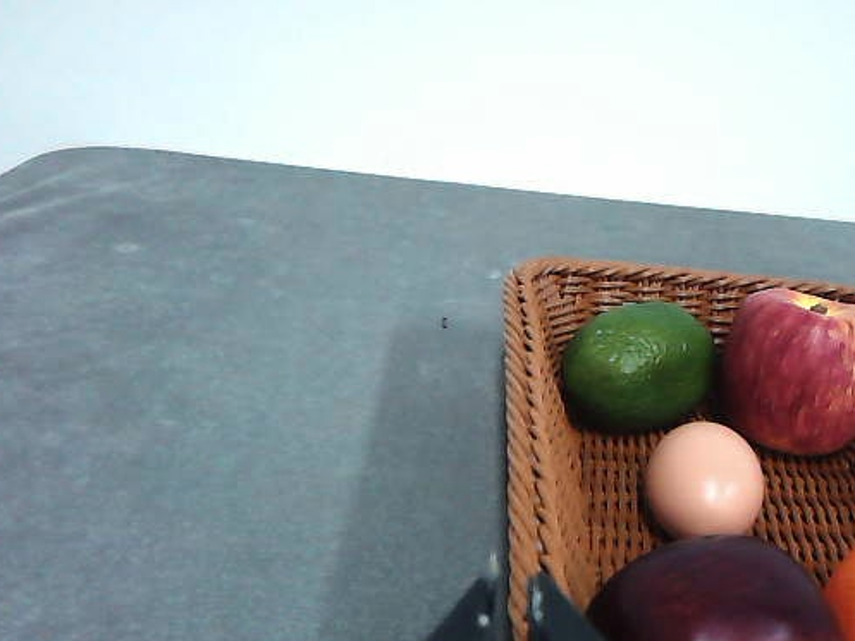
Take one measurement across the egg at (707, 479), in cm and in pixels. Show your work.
Physical size ≈ 4.4 cm
Opposite edges: (645, 479), (764, 479)
Size in the image = 764 - 645 = 119 px
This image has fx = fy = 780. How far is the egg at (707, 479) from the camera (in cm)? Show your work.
Depth = focal length · physical size / size in the image = 780 · 4.4 / 119 = 28.8 cm
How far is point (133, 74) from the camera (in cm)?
65.5
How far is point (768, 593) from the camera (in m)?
0.20
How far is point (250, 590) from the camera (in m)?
0.28
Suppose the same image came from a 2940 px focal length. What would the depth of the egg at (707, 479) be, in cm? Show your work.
Depth = focal length · physical size / size in the image = 2940 · 4.4 / 119 = 108.7 cm
